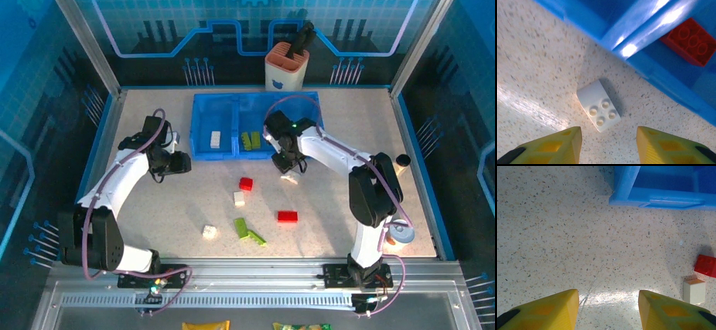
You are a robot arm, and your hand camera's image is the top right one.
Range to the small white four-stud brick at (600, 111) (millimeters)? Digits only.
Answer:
154
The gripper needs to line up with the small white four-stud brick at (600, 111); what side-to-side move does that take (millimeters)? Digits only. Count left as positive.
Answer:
10
